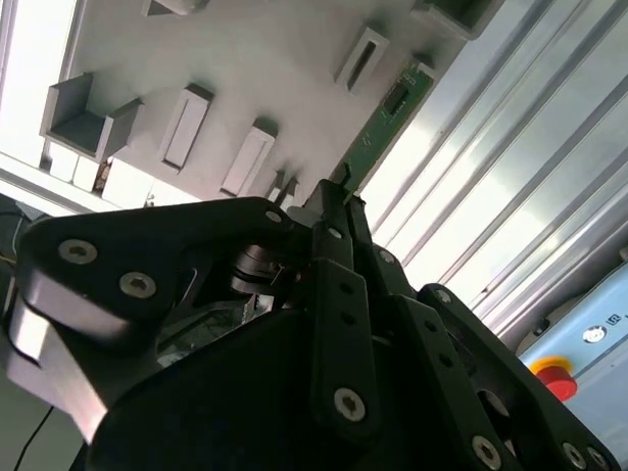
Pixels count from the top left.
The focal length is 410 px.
Query: Point to the ram.
Result: (388,125)
